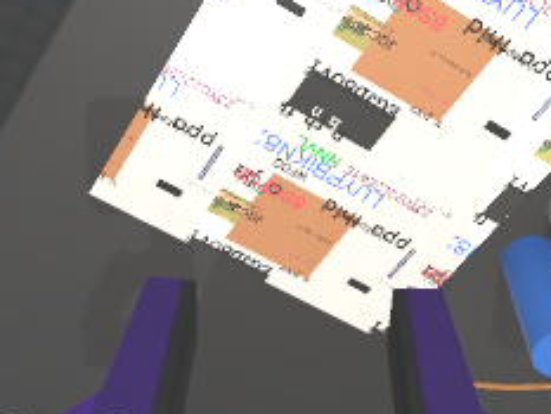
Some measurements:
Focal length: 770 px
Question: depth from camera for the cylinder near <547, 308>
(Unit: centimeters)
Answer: The camera is 40.7 cm from the cylinder near <547, 308>.

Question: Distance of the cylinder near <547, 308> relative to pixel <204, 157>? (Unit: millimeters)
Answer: I'd say 199 mm.

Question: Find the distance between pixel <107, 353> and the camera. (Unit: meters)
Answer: I'd say 0.527 m.

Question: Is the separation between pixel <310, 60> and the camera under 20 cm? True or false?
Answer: false

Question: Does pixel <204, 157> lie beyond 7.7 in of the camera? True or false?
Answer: true

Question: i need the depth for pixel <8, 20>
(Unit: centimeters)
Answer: 118.5 cm.

